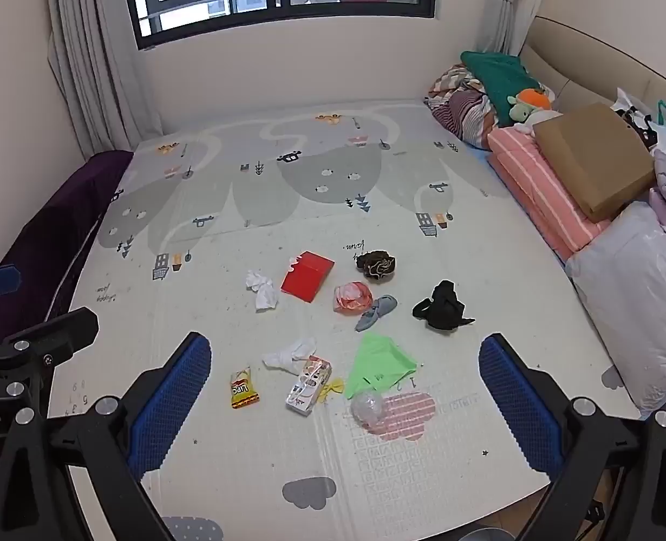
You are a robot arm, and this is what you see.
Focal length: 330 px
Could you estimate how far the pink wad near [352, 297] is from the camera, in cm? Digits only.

79.0

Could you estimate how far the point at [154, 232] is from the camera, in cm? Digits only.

102.4

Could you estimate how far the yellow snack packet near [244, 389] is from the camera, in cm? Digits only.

68.8

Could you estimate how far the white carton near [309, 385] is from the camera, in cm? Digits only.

67.1

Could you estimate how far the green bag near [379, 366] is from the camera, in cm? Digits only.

72.6

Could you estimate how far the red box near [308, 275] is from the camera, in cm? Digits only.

84.5

